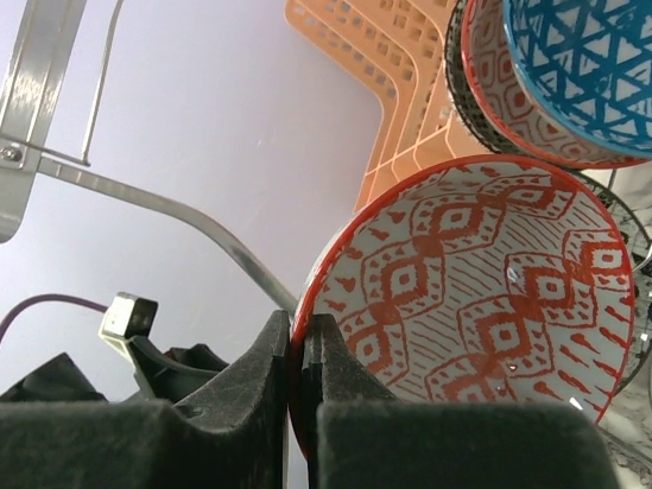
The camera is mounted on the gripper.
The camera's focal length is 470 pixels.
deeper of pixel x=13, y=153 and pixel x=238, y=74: Pixel x=238, y=74
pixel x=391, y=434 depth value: 33 mm
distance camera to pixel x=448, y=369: 176 mm
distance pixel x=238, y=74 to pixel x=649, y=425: 659 mm
